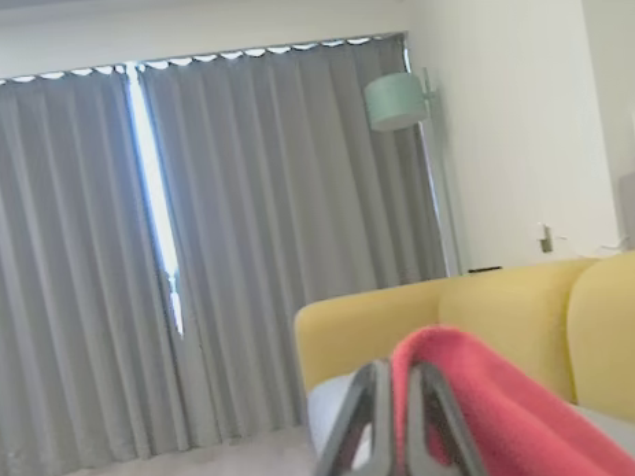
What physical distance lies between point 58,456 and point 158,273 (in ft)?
3.483

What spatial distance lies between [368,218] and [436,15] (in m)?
1.080

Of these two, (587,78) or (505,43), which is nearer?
(587,78)

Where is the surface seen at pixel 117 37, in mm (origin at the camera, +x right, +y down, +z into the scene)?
(-1006, -1005, 3690)

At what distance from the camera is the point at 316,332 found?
9.184 ft

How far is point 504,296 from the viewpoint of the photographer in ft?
6.485

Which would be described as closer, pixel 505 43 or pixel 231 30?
pixel 505 43

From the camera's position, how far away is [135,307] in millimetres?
3574

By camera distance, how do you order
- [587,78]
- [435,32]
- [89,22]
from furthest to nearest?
[89,22]
[435,32]
[587,78]

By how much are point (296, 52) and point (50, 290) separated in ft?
5.870

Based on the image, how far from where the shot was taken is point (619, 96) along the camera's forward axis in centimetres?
187.7

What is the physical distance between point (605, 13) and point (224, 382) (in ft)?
8.300

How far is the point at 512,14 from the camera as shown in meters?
2.386

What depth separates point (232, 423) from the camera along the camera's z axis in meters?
3.527

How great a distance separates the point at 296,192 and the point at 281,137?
0.988ft

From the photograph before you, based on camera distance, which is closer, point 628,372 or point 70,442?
point 628,372

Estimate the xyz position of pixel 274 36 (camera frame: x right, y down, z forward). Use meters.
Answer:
(-0.213, -1.051, 3.745)

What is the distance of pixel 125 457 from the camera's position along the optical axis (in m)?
3.474

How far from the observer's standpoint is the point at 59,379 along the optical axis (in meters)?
3.505

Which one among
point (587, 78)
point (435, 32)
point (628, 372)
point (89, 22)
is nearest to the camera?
point (628, 372)

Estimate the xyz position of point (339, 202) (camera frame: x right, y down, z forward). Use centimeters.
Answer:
(12.4, -18.7, 371.0)

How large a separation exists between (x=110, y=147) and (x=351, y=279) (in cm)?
141.3

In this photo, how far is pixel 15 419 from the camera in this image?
3.460m
